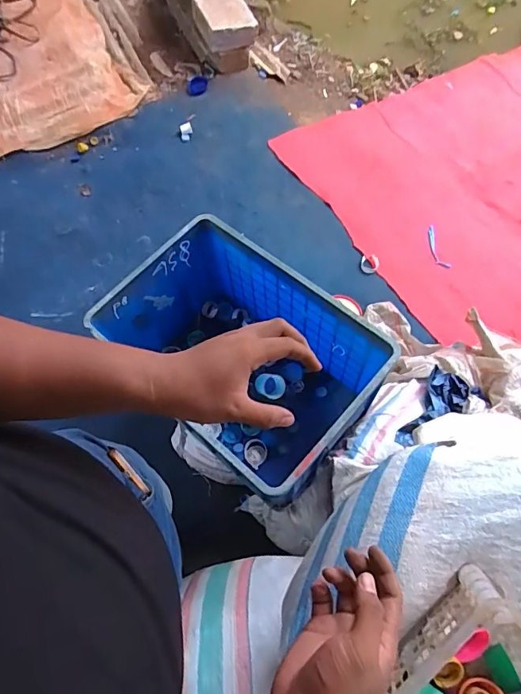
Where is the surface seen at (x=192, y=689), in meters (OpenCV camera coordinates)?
(-0.124, 0.617, 0.794)

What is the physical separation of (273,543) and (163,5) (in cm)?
234.1

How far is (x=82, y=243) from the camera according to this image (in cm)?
170.0

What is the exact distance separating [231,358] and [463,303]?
152.8 centimetres

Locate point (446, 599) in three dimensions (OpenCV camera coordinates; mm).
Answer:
(261, 356, 631)

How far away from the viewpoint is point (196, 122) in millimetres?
1914

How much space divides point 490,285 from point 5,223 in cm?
186.3

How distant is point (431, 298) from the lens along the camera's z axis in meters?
1.719

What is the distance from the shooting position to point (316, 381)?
1332mm

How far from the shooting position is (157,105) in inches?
76.14

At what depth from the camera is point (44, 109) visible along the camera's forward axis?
74.52 inches

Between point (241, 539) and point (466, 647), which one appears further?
point (241, 539)

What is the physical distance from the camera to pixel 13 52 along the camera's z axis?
1.903 metres

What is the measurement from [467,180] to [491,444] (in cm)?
172.7

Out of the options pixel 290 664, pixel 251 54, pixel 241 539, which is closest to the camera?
pixel 290 664

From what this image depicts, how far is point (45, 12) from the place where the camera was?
6.683 ft

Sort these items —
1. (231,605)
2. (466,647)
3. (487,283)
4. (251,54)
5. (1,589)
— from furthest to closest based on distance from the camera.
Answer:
(251,54) > (487,283) > (231,605) > (466,647) > (1,589)

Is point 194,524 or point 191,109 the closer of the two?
point 194,524

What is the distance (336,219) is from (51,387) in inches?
63.29

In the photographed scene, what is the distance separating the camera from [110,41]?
7.080 feet

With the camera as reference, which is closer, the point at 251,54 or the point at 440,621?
the point at 440,621

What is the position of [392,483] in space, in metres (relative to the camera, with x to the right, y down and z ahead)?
(0.207, 0.215, 0.707)

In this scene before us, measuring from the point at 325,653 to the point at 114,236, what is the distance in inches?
64.64
